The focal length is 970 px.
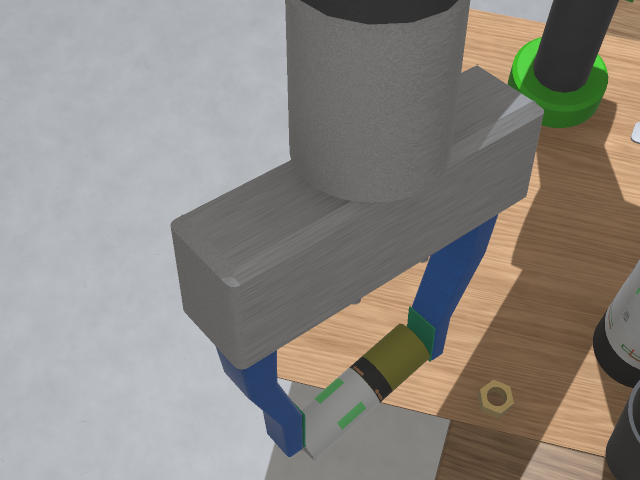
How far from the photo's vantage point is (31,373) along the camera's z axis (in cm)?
180.3

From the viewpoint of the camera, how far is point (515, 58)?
0.943m

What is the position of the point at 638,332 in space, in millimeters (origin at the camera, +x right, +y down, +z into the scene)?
(245, 71, 743)

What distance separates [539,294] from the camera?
2.817 feet

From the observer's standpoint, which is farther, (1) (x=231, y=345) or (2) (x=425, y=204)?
(2) (x=425, y=204)

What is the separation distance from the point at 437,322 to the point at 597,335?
0.438 meters

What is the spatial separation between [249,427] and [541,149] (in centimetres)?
98.9

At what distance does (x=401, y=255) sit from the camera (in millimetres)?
351

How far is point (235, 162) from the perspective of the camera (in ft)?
6.644

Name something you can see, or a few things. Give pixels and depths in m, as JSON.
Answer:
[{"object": "nut", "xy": [500, 390], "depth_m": 0.808}]

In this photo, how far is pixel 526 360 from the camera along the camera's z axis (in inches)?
32.64

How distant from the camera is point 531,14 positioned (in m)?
2.218

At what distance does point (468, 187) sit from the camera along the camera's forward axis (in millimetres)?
354

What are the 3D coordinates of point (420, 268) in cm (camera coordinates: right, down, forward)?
(9.1, 2.6, 87.0)

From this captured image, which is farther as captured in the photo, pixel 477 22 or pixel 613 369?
pixel 477 22

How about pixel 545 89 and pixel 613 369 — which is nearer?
pixel 613 369

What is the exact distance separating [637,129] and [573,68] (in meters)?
0.105

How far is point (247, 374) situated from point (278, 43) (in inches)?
74.62
